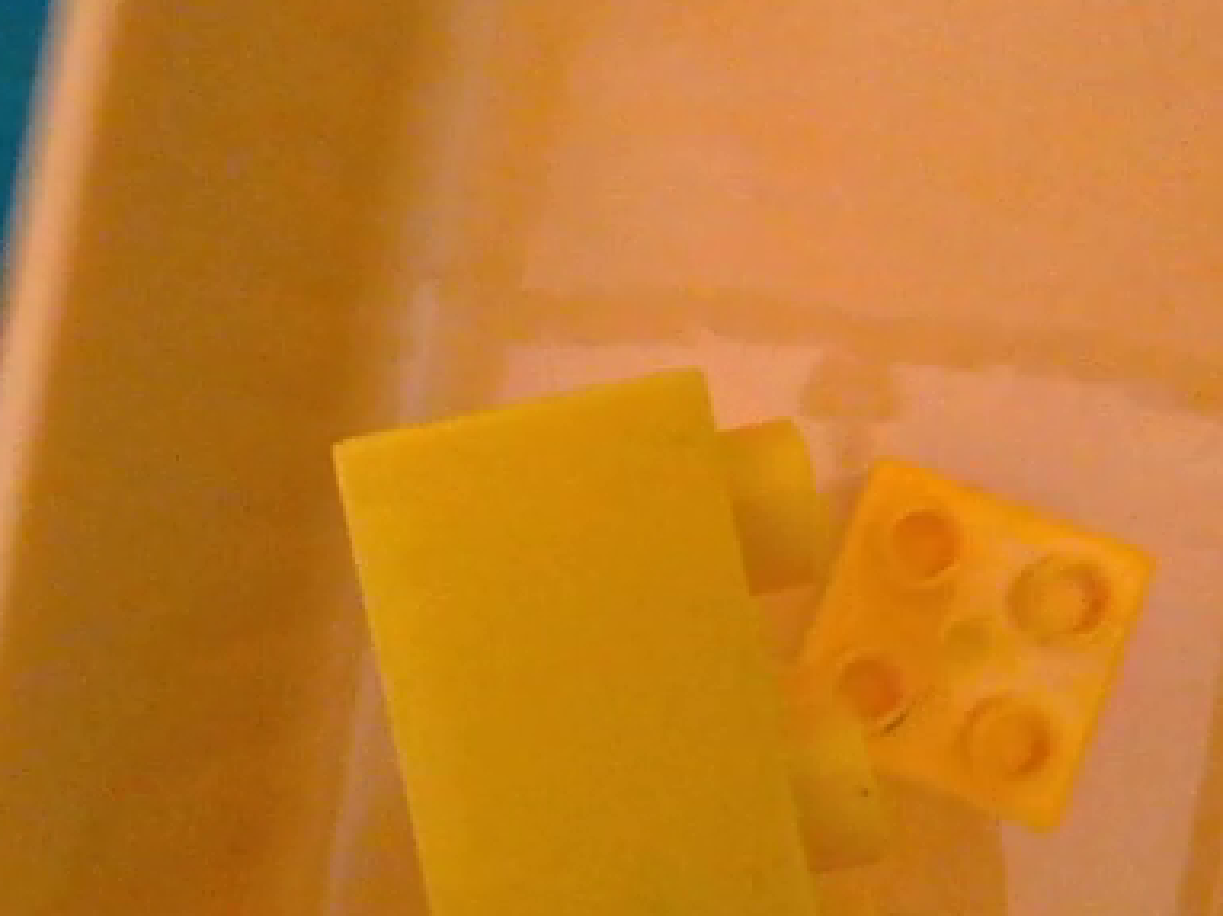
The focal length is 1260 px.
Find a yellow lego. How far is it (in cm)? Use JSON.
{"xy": [974, 622], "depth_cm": 13.1}
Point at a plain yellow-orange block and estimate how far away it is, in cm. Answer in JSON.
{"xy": [597, 744], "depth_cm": 6.6}
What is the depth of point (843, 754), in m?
0.07
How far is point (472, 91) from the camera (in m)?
0.18
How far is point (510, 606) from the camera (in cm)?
6.5
